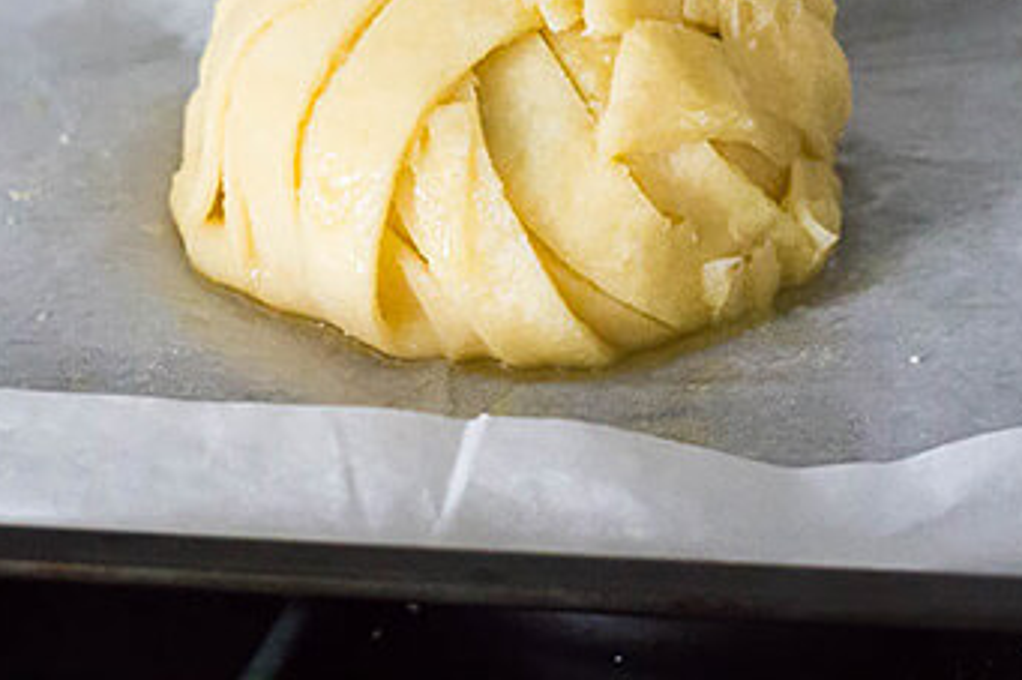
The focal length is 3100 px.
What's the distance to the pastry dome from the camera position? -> Estimated at 0.691 metres.
